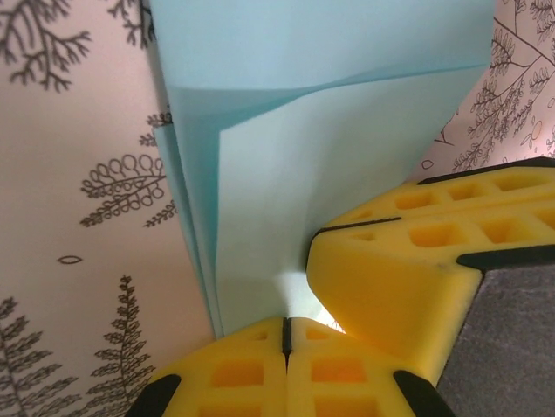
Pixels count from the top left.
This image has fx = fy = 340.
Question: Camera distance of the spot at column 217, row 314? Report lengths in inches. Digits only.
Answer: 3.1

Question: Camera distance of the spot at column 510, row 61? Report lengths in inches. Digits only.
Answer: 4.7

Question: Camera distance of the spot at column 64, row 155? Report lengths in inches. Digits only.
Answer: 2.0

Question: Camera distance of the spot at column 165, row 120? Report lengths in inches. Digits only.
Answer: 2.3

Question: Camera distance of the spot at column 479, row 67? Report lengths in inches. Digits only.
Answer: 4.1

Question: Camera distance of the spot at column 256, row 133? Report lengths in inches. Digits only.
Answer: 2.7

